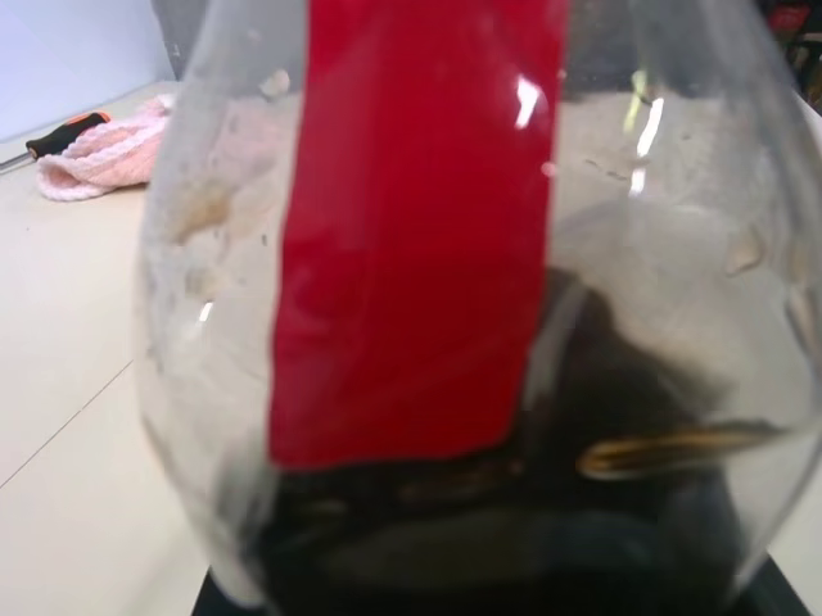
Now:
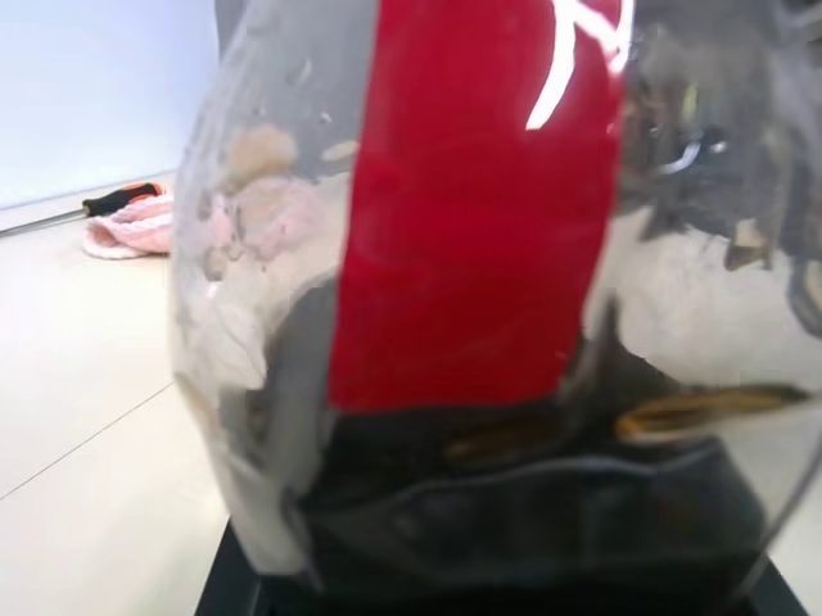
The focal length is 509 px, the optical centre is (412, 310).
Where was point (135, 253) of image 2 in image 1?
[100, 190]
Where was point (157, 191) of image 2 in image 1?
[106, 119]
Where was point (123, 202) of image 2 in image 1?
[72, 136]
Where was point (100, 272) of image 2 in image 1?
[67, 216]
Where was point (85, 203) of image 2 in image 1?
[29, 145]
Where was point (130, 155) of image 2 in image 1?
[65, 86]
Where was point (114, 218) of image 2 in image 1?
[68, 155]
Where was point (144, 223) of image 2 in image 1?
[102, 155]
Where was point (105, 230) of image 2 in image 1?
[61, 169]
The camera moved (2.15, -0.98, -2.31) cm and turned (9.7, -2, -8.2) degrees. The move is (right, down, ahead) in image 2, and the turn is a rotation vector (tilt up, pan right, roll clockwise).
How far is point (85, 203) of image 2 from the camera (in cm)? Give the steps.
Same point in image 1: (29, 145)
Lens distortion: too large to triangulate
Depth by eye ≈ 51.3 cm
